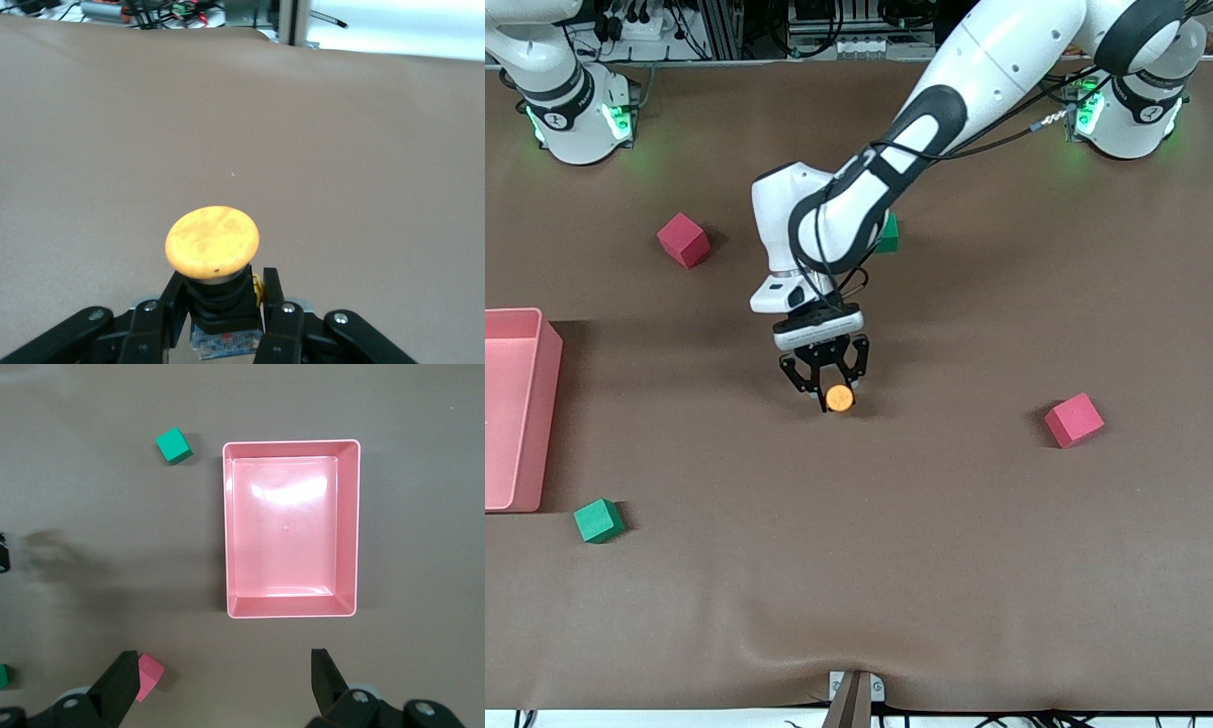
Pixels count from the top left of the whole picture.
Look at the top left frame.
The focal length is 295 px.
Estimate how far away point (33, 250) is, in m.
0.248
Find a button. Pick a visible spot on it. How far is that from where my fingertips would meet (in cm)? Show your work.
Where the fingertips would meet: pixel (226, 296), depth ≈ 16.4 cm
Button: pixel (213, 241), depth ≈ 11.7 cm
Ahead = object depth − fingertip depth = 11.7 − 16.4 = -4.7 cm
Right of the fingertips ≈ -0.2 cm
Down from the fingertips ≈ -4.0 cm
Total distance = √(ahead² + right² + down²) = √((-4.7)² + (-0.2)² + (-4.0)²) = 6.2 cm
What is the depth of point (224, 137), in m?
0.332
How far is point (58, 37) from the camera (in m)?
0.518
